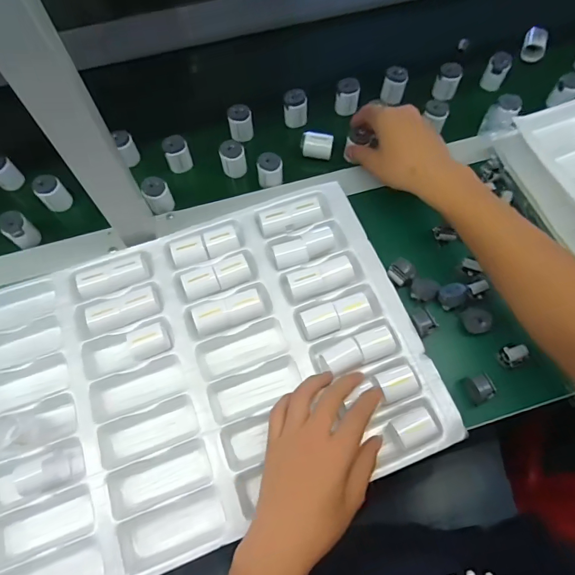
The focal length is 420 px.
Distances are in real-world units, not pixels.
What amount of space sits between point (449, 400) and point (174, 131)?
92.5cm

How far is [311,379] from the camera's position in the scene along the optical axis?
399mm

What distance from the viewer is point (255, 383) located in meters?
0.435

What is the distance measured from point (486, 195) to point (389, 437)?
0.259 meters

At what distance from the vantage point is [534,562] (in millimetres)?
342

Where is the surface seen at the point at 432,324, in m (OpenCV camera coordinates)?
(0.150, 0.038, 0.435)

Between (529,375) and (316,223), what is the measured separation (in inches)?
10.81

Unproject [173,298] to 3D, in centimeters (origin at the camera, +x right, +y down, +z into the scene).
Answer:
(-12.3, 1.2, 45.4)

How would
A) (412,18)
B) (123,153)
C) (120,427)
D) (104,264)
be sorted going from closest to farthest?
1. (120,427)
2. (104,264)
3. (123,153)
4. (412,18)

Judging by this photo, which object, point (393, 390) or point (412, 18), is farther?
point (412, 18)

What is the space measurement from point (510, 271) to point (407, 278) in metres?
0.101

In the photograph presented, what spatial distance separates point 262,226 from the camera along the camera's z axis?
0.482 meters

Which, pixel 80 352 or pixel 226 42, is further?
pixel 226 42

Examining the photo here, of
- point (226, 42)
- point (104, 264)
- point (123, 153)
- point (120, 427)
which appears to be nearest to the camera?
point (120, 427)

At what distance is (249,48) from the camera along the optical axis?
0.984 metres

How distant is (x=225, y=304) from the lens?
1.441 feet

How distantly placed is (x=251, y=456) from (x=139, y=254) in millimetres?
247

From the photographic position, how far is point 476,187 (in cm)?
42.5

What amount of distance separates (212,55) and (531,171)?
0.799m

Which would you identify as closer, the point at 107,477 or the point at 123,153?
the point at 107,477

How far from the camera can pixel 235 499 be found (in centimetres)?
37.9

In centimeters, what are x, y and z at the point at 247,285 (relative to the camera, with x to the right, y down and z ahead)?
(-4.4, -0.2, 45.9)

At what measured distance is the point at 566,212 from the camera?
1.486ft
